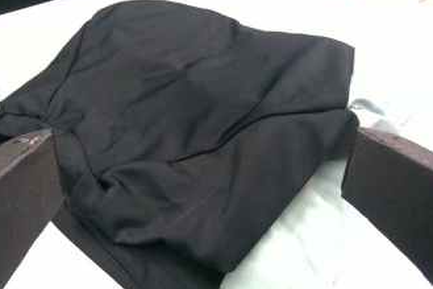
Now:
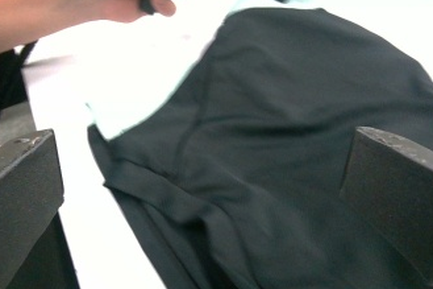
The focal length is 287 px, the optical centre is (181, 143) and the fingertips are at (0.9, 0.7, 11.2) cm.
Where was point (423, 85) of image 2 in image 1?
[237, 29]
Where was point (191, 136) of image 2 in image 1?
[61, 86]
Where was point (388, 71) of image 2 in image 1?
[214, 26]
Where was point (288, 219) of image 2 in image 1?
[124, 135]
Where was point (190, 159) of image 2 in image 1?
[59, 102]
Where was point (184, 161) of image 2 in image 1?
[54, 105]
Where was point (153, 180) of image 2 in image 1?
[27, 122]
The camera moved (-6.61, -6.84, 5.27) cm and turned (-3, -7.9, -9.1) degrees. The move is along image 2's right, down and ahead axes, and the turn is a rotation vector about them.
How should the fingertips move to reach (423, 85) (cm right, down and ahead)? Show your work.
Same point in image 1: (237, 29)
Lens distortion: small
With the camera's turn undone = (237, 29) rotated by (3, 7.9, 9.1) degrees = (301, 20)
Shift in x = 301 - 423 = -122 px
Pixels from centre = 301 - 181 = 120 px
Depth = (focal length * move right - pixels from centre * move ahead) / shift = (287 * (-6.61) - 120 * 5.27) / (-122) = (-1897.07 - 632.4) / (-122) = -2529.47 / (-122) = 20.7 cm
Right of the camera ≈ 17.6 cm
Down from the camera ≈ -4.3 cm
From the fingertips = (right, down, depth) - fingertips = (17.6, -4.3, 20.7) - (0.9, 0.7, 11.2) = (16.7, -5.0, 9.5) cm
If I closed now, would that point be between the fingertips? no
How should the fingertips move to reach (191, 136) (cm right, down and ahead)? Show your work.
Same point in image 1: (61, 86)
Lens distortion: small
With the camera's turn undone = (61, 86) rotated by (3, 7.9, 9.1) degrees = (115, 58)
Shift in y = 58 - 136 = -78 px
Pixels from centre = 58 - 143 = -85 px
Depth = (focal length * move down - pixels from centre * move ahead) / shift = (287 * (-6.84) - (-85) * 5.27) / (-78) = (-1963.08 - (-447.95)) / (-78) = -1515.13 / (-78) = 19.4 cm
Right of the camera = (x - centre x) * depth / focal length = (191 - 181) * 19.4 / 287 = 0.7 cm
Down from the camera = (y - centre y) * depth / focal length = (136 - 143) * 19.4 / 287 = -0.5 cm
From the fingertips = (right, down, depth) - fingertips = (0.7, -0.5, 19.4) - (0.9, 0.7, 11.2) = (-0.2, -1.2, 8.2) cm
If I closed now, would that point be between the fingertips? no
